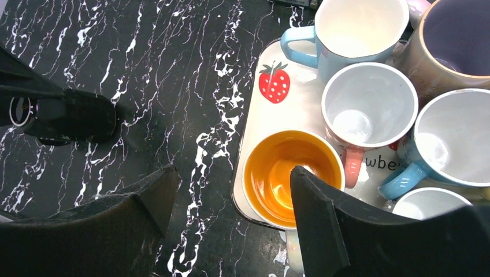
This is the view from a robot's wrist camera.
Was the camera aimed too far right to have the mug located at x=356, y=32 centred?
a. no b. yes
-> a. no
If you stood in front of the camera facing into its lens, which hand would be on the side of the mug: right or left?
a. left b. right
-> a. left
